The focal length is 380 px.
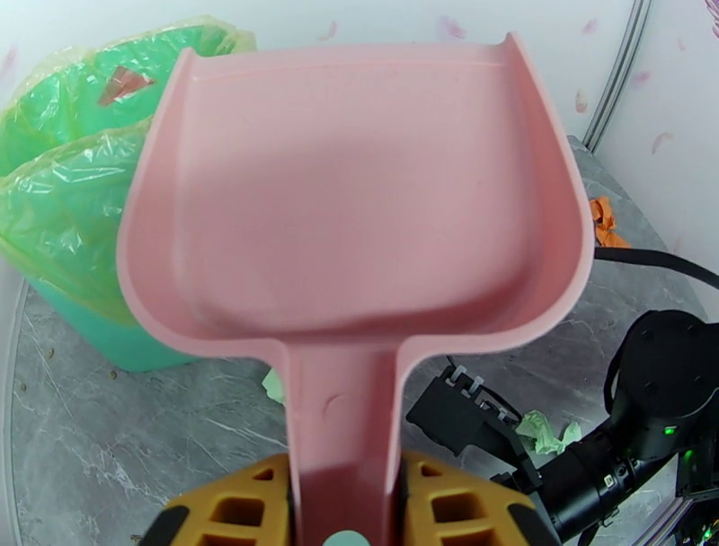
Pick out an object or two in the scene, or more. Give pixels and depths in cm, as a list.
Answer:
- dustpan (359, 206): 12.1 cm
- bin (63, 180): 13.1 cm

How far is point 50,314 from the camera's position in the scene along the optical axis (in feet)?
1.177

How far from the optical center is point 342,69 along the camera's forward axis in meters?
0.132

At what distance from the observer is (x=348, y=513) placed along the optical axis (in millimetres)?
69

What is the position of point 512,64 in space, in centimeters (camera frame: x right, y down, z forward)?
(6.8, -9.0, 12.5)

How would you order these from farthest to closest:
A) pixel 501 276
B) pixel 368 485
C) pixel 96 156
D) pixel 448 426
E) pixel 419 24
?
pixel 419 24 → pixel 448 426 → pixel 96 156 → pixel 501 276 → pixel 368 485

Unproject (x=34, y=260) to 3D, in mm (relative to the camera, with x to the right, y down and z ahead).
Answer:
(-188, -12, 162)

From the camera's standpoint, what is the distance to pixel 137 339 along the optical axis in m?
0.268

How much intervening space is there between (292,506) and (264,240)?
8.1cm

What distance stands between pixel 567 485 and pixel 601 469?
23mm

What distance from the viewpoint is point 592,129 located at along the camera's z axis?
70.0 centimetres

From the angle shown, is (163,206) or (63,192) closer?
(163,206)

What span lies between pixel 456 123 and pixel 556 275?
68 mm

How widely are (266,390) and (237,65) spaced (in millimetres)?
284

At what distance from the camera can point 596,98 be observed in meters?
0.638

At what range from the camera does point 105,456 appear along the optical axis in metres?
0.279

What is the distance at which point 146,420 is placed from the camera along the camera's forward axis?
12.20 inches

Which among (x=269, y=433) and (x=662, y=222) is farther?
(x=662, y=222)
